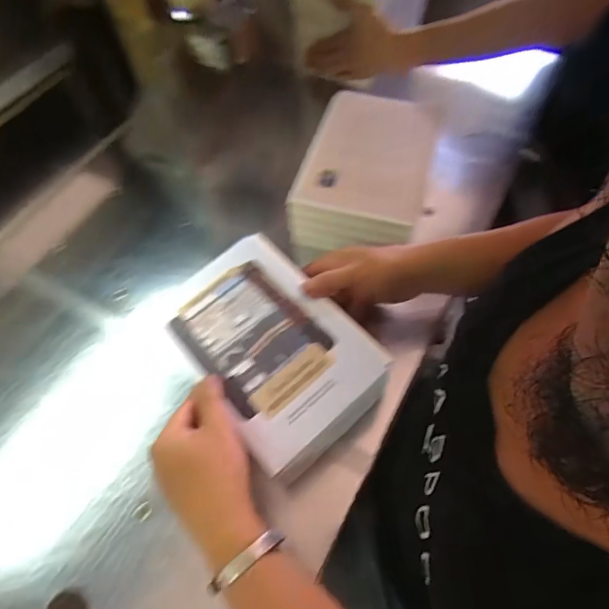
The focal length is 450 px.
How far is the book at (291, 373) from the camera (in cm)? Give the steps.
Endpoints: (191, 276), (346, 432)
True size ≈ 21.7 cm
Apparent size = sqrt((346 - 191)^2 + (432 - 276)^2) = 220 px
Depth = focal length * true size / apparent size = 450 * 21.7 / 220 = 44.4 cm
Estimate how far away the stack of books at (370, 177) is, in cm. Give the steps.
Endpoints: (361, 92), (361, 245)
True size ≈ 20.9 cm
Apparent size = 245 - 92 = 153 px
Depth = focal length * true size / apparent size = 450 * 20.9 / 153 = 61.5 cm
